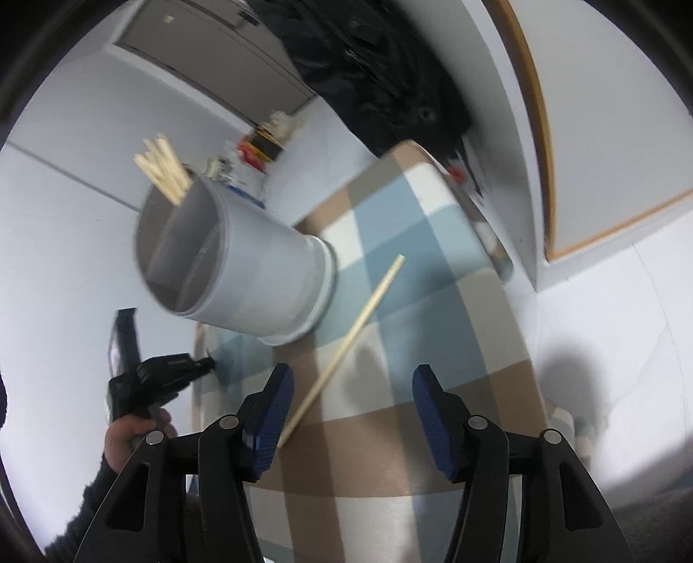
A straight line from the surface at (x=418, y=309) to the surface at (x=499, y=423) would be 9 cm long.
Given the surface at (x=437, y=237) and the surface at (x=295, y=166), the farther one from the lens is the surface at (x=295, y=166).
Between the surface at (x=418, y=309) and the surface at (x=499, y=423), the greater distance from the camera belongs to the surface at (x=418, y=309).
